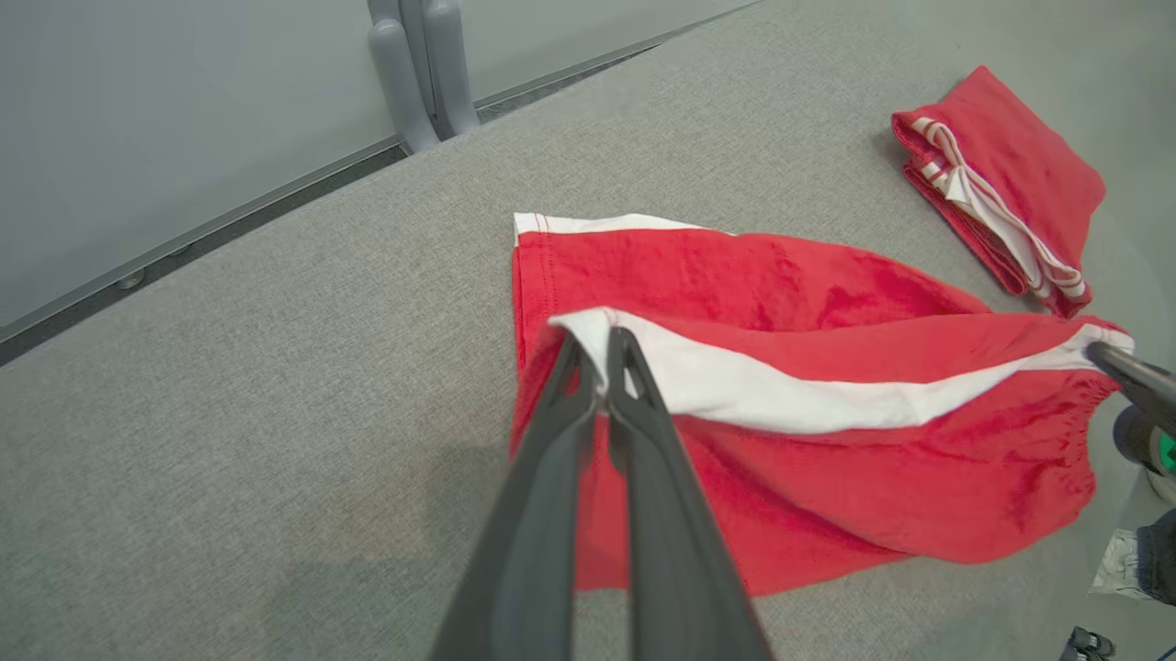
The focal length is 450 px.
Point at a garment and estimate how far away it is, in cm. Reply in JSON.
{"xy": [871, 466], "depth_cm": 21.1}
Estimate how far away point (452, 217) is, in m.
0.248
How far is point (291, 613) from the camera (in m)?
0.165
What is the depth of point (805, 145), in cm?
31.5
